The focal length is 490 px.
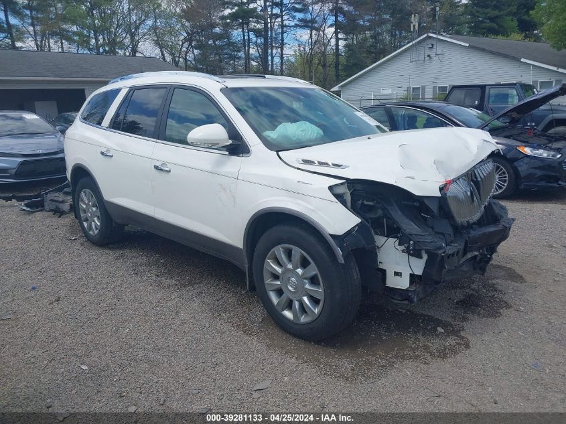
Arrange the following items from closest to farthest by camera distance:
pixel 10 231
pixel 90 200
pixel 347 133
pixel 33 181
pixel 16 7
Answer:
pixel 347 133 → pixel 90 200 → pixel 10 231 → pixel 33 181 → pixel 16 7

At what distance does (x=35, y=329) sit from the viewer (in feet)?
13.1

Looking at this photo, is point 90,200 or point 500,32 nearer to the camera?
point 90,200

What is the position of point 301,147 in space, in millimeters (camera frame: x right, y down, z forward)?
(146, -523, 3961)

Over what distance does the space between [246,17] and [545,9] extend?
76.3 ft

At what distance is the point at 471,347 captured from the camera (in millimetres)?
3518

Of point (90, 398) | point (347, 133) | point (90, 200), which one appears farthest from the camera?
point (90, 200)

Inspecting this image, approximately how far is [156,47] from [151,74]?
44987mm

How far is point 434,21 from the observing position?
48562 mm

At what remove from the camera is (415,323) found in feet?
12.9

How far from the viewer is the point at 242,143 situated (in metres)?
3.96

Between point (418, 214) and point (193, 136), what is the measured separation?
5.89ft

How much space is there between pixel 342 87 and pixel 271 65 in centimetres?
1088

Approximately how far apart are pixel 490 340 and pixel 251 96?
2.79m

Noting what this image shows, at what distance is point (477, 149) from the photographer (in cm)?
397

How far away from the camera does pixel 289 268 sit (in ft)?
11.8

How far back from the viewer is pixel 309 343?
11.9ft

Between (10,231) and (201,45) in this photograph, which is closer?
(10,231)

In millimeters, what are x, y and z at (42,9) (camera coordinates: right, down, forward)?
(-20644, -17423, 42219)

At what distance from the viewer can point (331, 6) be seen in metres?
42.4

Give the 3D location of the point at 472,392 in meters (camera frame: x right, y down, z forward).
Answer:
(1.16, 1.10, 3.00)

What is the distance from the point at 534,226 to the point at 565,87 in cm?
192

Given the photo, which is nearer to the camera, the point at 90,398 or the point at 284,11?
the point at 90,398
